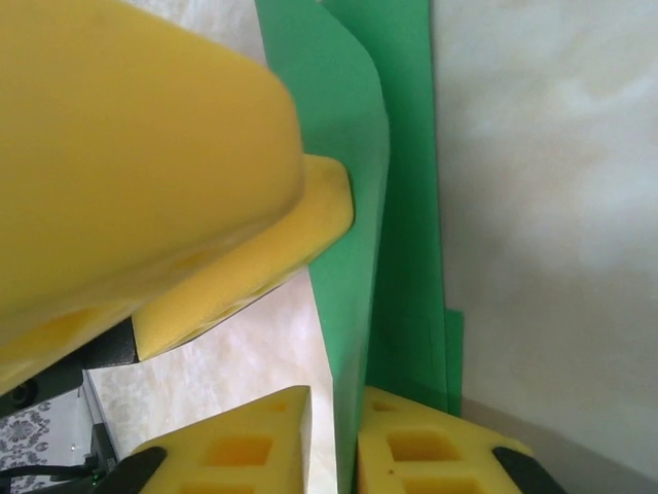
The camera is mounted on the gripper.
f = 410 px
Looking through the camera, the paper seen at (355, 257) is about 9.8 cm away.
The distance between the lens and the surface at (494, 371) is 8.1 cm.
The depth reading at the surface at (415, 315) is 9.3 cm.
